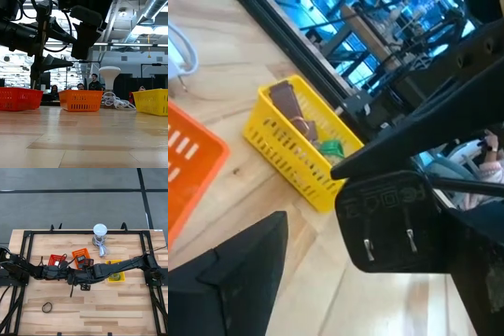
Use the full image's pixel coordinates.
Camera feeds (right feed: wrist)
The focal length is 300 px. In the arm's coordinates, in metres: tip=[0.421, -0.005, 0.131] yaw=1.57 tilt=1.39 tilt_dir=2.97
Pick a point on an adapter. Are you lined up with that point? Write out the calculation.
Adapter: at (398, 228)
Where the gripper would land if it went straight down: (367, 223)
Offset right in the image ≈ 0.005 m
Offset up in the image ≈ -0.006 m
Image right, in the arm's axes = (cos(yaw), sin(yaw)) = (cos(1.57), sin(1.57)) = (0.001, 1.000)
Image up, in the arm's axes = (-sin(yaw), cos(yaw)) = (-1.000, 0.001)
Move = offset right × image right + offset up × image up = 0.005 × (0.001, 1.000) + (-0.006) × (-1.000, 0.001) = (0.006, 0.005) m
Goal = tip + move = (0.421, -0.005) + (0.006, 0.005) = (0.427, 0.000) m
Length of the move = √(0.006² + 0.005²) = 0.008 m
Lined up (within 0.02 m)? 0.008 < 0.02, so yes
